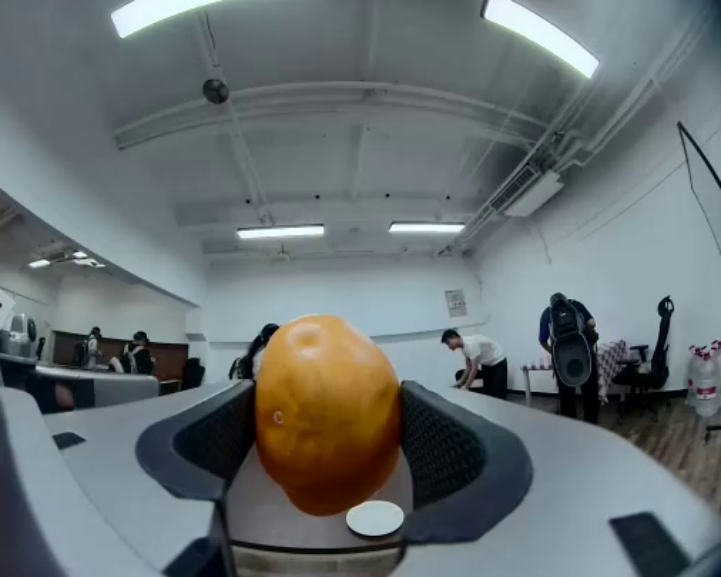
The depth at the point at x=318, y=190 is 3.27 meters.
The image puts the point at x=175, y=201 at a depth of 2.78 meters.
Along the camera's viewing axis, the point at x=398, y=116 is 2.10 meters out.
